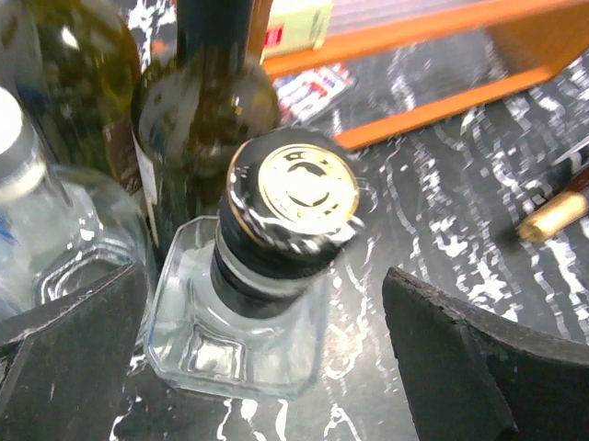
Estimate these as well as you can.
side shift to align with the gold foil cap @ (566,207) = Right by 11.9 in.
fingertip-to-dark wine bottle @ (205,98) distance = 3.0 in.
